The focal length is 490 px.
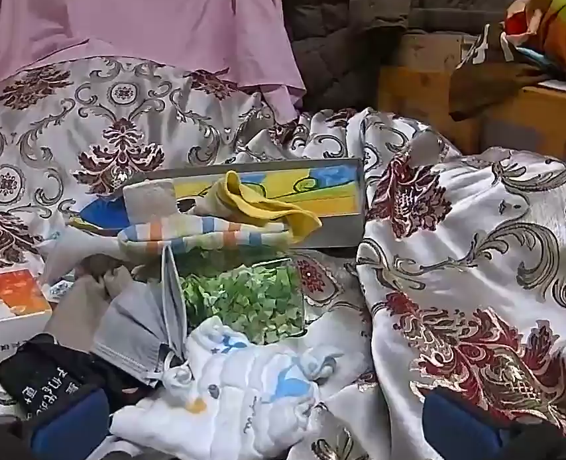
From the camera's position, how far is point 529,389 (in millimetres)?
291

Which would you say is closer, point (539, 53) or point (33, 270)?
point (33, 270)

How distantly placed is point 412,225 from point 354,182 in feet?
0.639

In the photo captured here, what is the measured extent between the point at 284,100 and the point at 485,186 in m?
0.602

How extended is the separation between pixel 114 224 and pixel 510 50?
0.604m

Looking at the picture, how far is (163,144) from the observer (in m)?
0.845

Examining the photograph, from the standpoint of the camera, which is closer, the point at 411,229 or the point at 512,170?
the point at 512,170

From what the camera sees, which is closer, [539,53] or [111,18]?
[539,53]

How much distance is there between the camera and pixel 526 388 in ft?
0.954

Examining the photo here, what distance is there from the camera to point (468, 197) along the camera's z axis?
50.0cm

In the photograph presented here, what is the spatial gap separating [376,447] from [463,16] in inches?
35.30

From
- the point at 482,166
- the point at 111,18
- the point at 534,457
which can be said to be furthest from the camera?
the point at 111,18

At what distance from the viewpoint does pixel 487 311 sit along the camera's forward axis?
1.227 feet

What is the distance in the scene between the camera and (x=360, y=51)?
96.7 centimetres

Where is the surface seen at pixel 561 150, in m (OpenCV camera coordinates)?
(0.352, -0.107, 0.546)

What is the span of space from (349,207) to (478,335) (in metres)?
0.324

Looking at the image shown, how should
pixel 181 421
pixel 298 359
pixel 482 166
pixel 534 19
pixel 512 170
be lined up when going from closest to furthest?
pixel 181 421 → pixel 298 359 → pixel 512 170 → pixel 482 166 → pixel 534 19

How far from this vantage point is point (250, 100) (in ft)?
3.173

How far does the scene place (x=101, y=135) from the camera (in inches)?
32.52

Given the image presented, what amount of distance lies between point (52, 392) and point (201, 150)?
2.042 feet

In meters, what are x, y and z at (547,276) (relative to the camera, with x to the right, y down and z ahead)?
(0.227, 0.036, 0.376)

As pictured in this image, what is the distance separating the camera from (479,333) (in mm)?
344

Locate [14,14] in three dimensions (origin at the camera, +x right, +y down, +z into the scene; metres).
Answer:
(-0.720, -0.605, 1.106)
